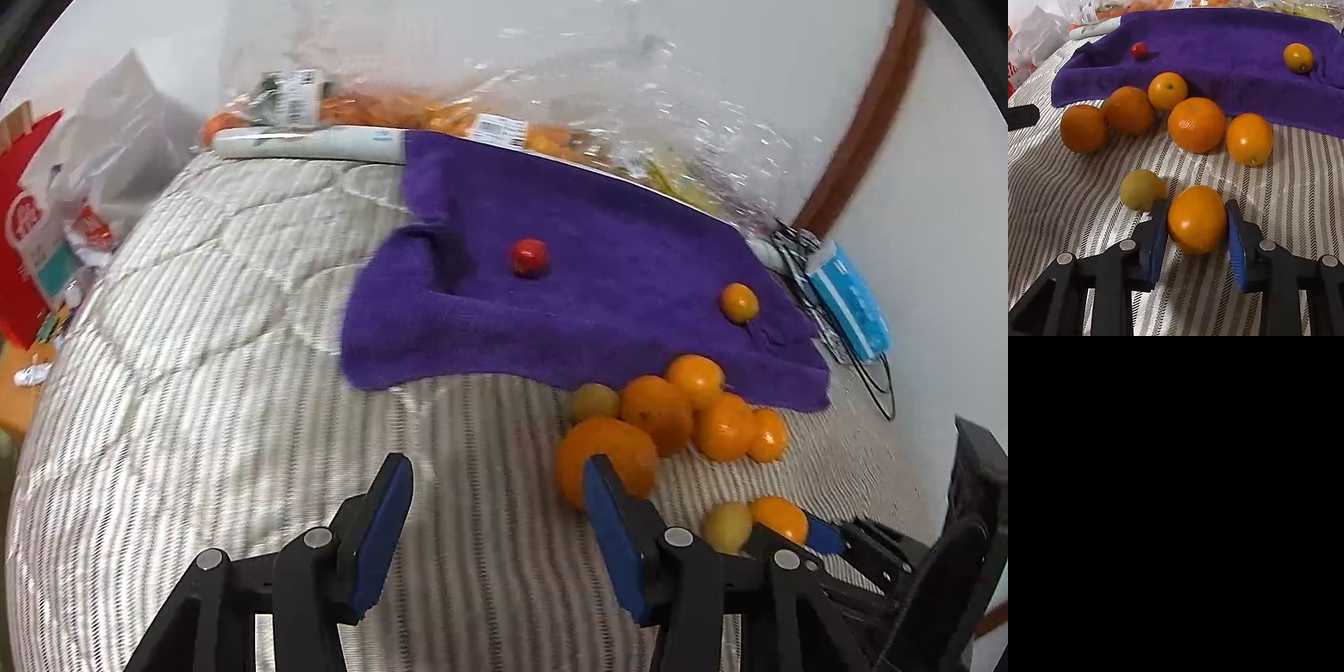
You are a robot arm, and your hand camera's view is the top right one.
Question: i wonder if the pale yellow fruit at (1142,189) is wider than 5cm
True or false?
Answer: false

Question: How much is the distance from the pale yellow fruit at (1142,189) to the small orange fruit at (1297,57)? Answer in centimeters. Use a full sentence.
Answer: Between the pale yellow fruit at (1142,189) and the small orange fruit at (1297,57), the distance is 19.2cm.

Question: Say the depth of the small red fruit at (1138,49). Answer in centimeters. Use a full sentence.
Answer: Measured from the camera, the small red fruit at (1138,49) is 23.7cm away.

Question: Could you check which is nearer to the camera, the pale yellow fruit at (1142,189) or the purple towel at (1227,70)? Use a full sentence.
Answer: The pale yellow fruit at (1142,189) and the purple towel at (1227,70) differ in depth, and the closer of them is the pale yellow fruit.

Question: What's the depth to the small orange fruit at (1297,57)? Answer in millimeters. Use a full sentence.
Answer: In camera coordinates, the small orange fruit at (1297,57) has a depth of 183mm.

